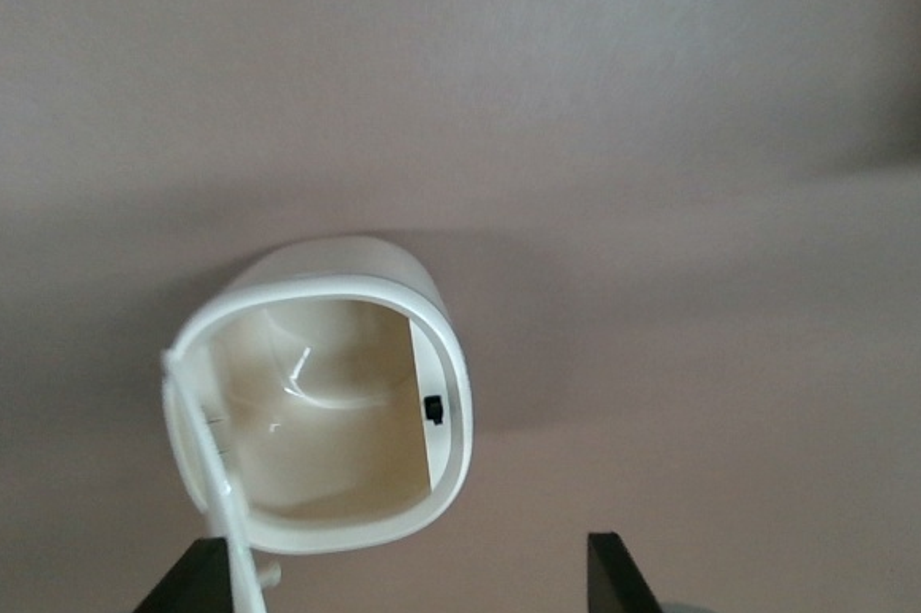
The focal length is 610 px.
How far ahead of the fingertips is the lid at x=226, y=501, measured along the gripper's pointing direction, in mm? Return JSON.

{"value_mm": 107}

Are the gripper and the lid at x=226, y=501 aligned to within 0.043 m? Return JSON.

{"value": false}

